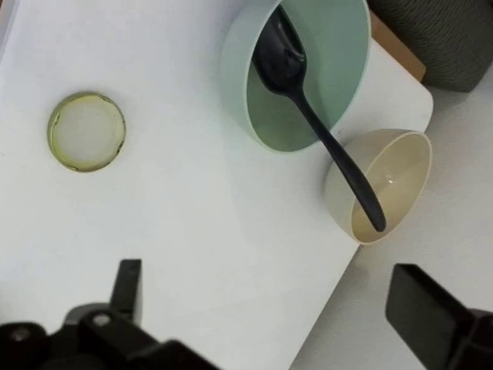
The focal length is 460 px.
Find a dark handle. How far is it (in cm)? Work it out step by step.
Pixel: (351, 172)
Endpoints: (298, 91), (385, 226)
Size in the image = √((385 - 298)² + (226 - 91)²) = 161 px
True size ≈ 15.8 cm
Depth = focal length × true size / size in the image = 460 × 15.8 / 161 = 45.1 cm
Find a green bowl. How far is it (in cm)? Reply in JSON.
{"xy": [330, 20], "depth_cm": 41.0}
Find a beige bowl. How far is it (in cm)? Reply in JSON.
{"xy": [398, 169], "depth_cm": 59.1}
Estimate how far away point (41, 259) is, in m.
0.418
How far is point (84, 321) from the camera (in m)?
0.112
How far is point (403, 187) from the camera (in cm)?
60.3
